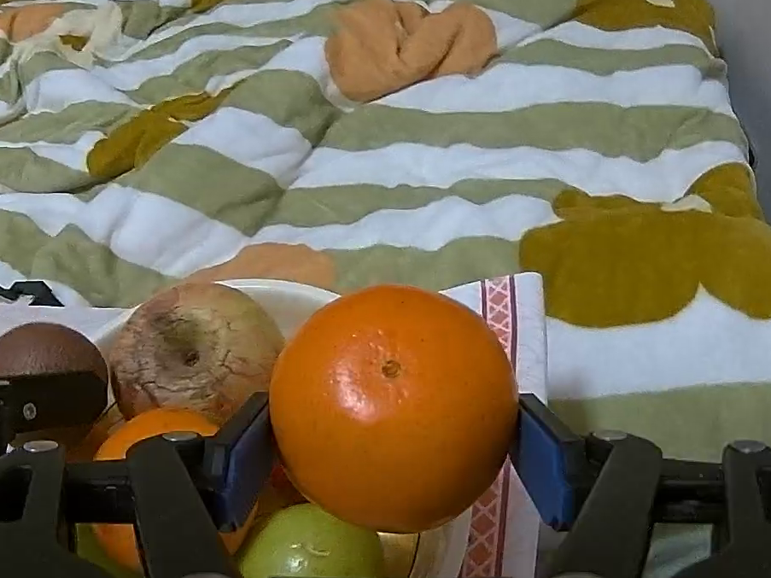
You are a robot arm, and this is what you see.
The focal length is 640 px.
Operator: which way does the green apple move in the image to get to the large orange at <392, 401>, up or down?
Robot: up
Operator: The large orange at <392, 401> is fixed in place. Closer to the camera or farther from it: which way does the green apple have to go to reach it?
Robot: closer
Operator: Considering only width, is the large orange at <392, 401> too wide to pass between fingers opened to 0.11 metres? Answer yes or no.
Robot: no
